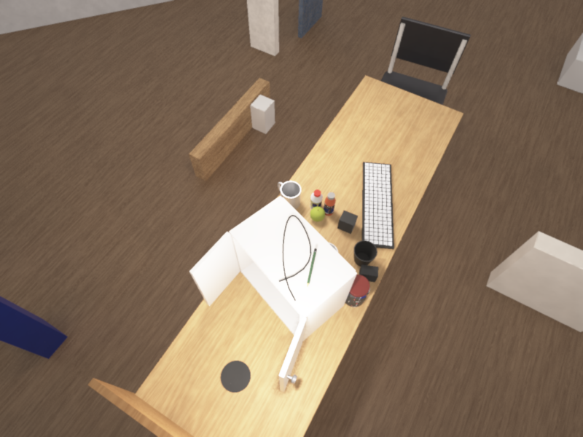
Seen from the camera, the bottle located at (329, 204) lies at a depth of 5 feet.
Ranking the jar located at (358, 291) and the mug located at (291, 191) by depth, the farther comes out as the mug.
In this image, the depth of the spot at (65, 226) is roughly 9 feet.
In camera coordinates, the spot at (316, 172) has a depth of 6 feet.
